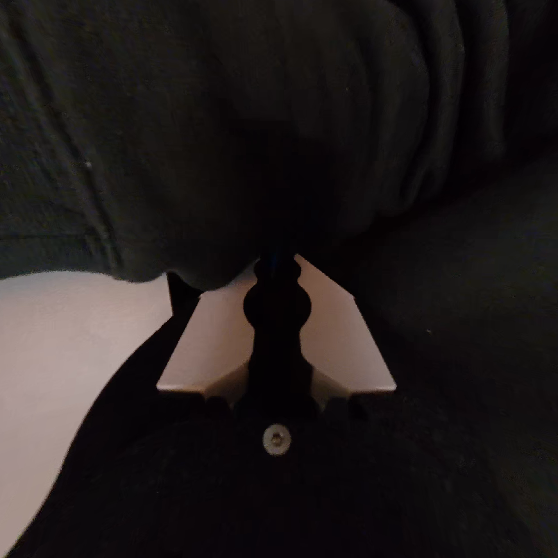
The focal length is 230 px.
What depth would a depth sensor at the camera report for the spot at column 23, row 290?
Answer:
~8.6 centimeters.
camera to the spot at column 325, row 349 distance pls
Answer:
~7.5 centimeters.
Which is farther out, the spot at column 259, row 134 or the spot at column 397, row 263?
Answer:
The spot at column 397, row 263.
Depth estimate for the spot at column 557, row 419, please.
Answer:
~8.4 centimeters.
